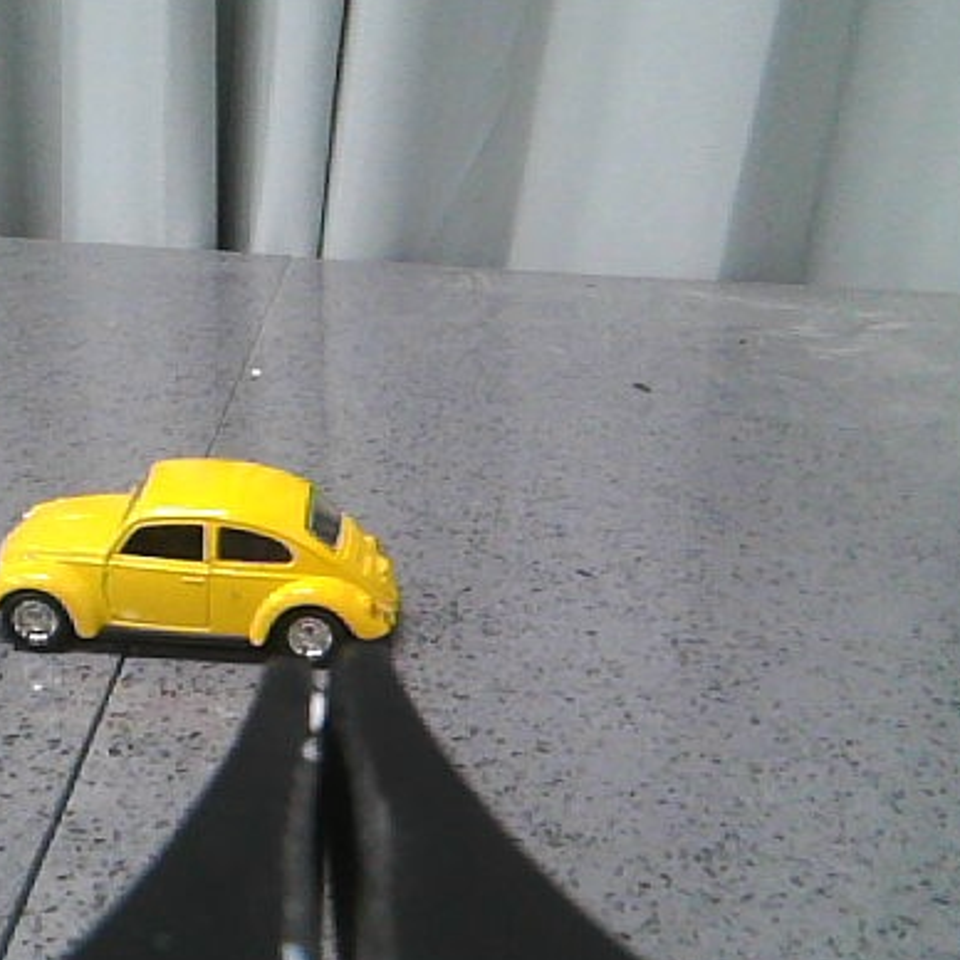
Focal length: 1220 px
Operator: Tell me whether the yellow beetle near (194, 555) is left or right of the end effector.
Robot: That's left.
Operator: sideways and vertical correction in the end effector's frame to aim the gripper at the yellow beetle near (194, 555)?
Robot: The gripper should go 3.4 cm to the left and 6.8 cm down.
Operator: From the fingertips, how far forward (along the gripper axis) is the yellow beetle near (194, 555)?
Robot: About 17.1 cm, forward only.
